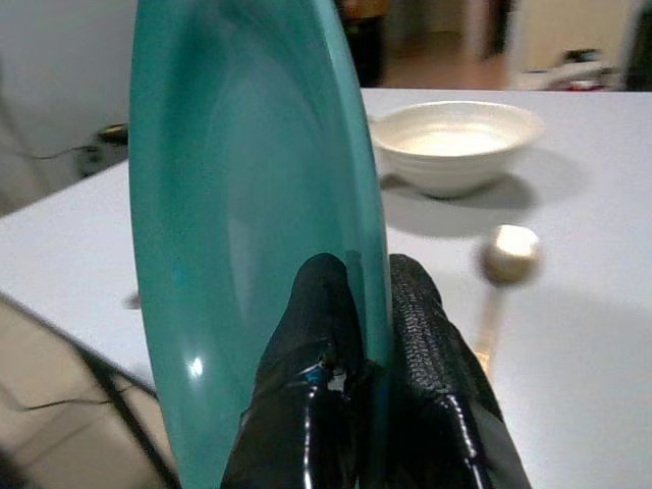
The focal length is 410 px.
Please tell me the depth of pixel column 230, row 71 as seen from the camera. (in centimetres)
14.2 centimeters.
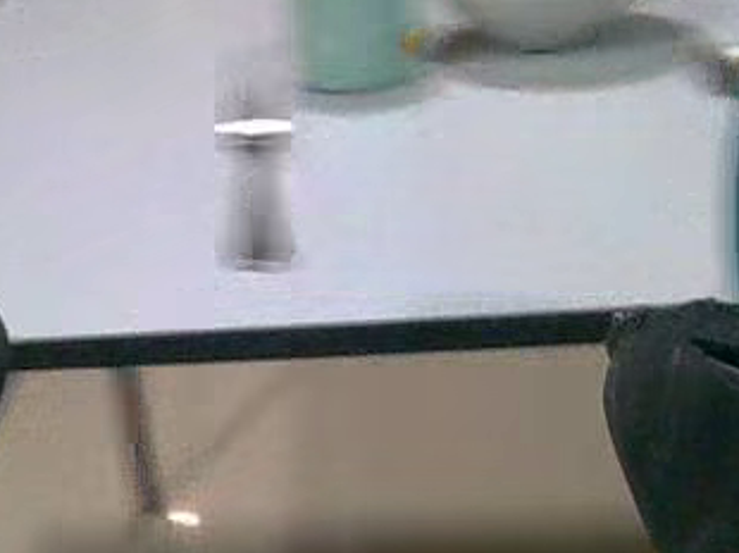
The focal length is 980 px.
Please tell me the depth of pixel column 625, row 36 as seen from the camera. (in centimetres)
59.6 centimeters.
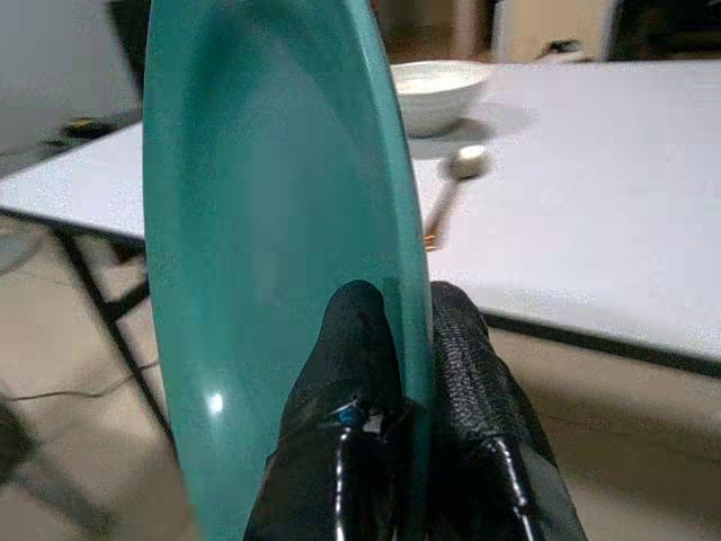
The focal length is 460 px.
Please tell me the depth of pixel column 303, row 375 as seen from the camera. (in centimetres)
6.9 centimeters.
